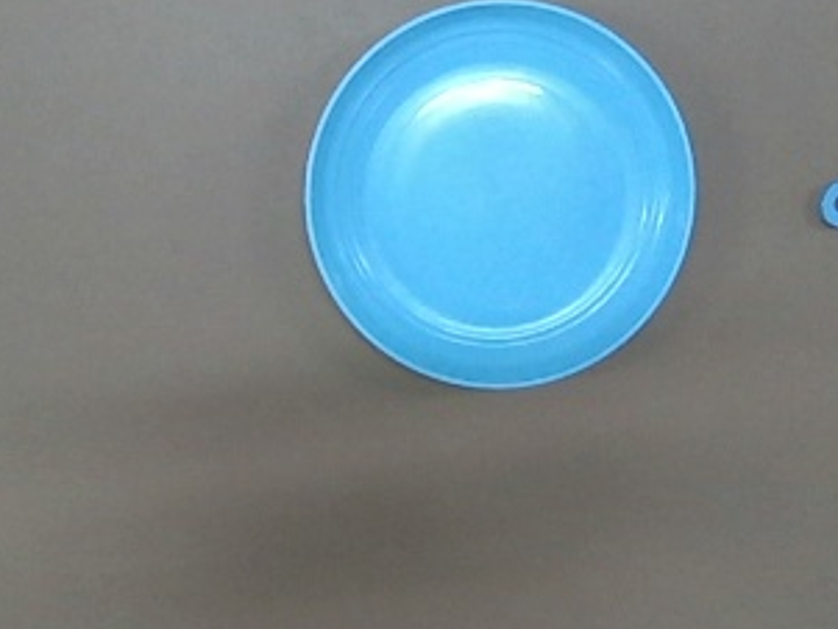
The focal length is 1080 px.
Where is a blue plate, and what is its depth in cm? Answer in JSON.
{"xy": [496, 190], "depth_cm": 56.5}
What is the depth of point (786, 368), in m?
0.585
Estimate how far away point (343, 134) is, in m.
0.550
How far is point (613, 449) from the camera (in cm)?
59.2
